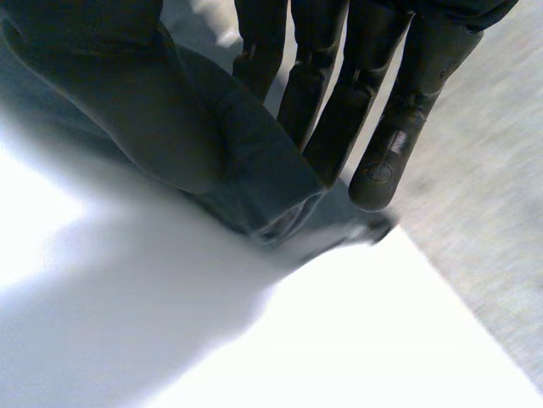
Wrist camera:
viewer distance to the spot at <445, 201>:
49.0 centimeters
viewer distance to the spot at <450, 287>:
49.5 centimeters
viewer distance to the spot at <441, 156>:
48.8 centimeters
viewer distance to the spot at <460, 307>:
49.1 centimeters
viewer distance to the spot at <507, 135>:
44.6 centimeters
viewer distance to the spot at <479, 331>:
48.0 centimeters
